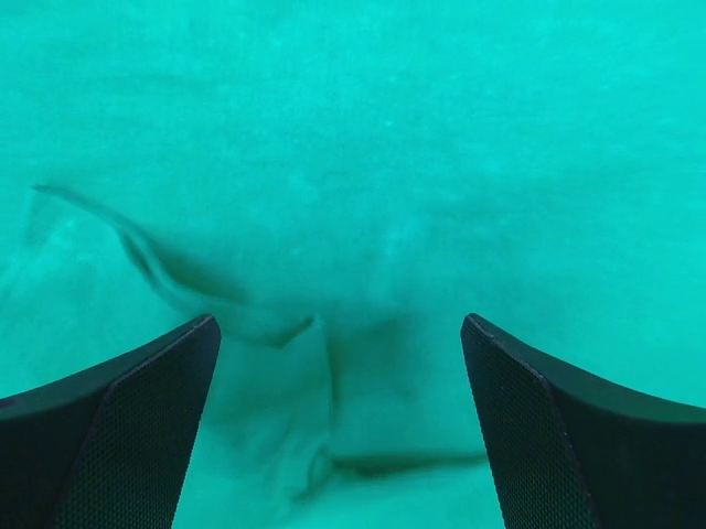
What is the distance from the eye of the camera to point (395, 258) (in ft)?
0.604

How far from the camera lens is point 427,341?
0.605 ft

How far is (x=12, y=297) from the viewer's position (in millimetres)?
185

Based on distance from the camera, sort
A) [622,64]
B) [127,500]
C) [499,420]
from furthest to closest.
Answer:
1. [622,64]
2. [499,420]
3. [127,500]

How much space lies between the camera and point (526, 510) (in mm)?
95

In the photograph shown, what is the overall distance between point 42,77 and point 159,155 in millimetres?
61

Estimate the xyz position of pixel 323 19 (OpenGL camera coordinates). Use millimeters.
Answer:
(-14, 107, -182)

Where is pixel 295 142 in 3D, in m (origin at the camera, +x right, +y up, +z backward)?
(-0.026, 0.054, -0.184)

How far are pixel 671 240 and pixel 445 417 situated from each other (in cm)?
12.3

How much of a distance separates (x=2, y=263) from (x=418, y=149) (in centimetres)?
18.7

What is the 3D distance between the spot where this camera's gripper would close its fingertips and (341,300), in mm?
36

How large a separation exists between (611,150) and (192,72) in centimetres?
18.2

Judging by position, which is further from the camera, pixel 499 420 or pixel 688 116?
pixel 688 116

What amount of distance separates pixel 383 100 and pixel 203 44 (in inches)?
3.17

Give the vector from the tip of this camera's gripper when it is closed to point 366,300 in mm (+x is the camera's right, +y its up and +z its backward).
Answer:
(11, 6, -35)

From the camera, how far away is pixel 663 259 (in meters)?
0.183

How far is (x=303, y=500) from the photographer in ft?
0.611

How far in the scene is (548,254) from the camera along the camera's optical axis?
7.22 inches

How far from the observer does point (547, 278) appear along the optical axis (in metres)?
0.183

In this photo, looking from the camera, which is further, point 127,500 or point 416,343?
point 416,343

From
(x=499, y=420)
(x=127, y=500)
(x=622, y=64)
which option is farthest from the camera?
(x=622, y=64)

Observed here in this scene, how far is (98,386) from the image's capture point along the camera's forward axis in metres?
0.086

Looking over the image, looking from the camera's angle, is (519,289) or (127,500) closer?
(127,500)

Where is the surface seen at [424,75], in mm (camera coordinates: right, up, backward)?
(29, 83, -182)

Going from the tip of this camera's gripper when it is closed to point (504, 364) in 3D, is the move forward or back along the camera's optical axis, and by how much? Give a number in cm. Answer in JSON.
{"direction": "back", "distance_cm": 4.1}

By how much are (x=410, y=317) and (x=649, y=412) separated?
0.121 metres

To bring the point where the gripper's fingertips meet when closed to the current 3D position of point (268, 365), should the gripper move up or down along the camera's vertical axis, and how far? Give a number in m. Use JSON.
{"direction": "down", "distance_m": 0.022}
